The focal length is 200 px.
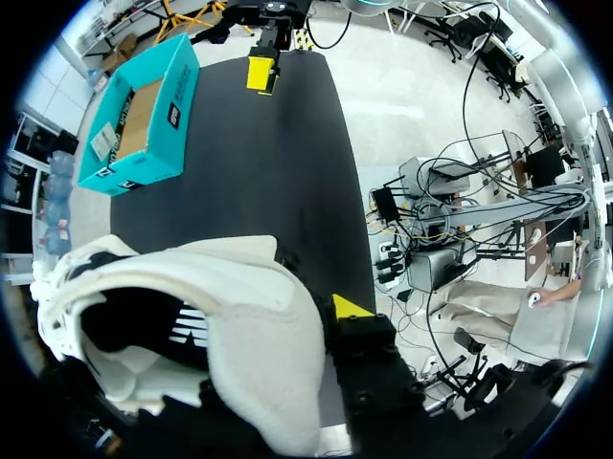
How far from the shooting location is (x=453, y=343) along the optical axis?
1.248 meters

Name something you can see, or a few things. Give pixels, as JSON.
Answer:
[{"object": "shoe", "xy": [192, 334]}]

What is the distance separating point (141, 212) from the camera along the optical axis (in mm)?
384

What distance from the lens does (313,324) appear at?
0.245ft

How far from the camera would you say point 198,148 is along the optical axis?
0.412 metres

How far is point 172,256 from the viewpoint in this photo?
69mm

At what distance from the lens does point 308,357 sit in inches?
2.49

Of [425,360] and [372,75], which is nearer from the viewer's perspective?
[425,360]

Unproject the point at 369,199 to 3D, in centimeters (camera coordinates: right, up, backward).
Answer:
(33.7, 14.9, -113.6)

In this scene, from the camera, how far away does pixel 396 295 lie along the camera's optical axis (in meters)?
1.210

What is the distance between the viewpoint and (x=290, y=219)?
1.391 ft

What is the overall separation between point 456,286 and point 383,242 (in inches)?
26.50

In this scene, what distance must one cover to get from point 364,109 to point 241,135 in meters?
1.219

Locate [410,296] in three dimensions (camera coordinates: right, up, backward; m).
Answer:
(0.690, -0.502, -1.221)

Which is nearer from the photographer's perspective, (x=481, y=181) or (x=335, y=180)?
(x=335, y=180)

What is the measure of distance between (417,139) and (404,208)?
66.5 cm

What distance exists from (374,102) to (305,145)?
4.166ft

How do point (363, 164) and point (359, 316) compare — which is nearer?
point (359, 316)
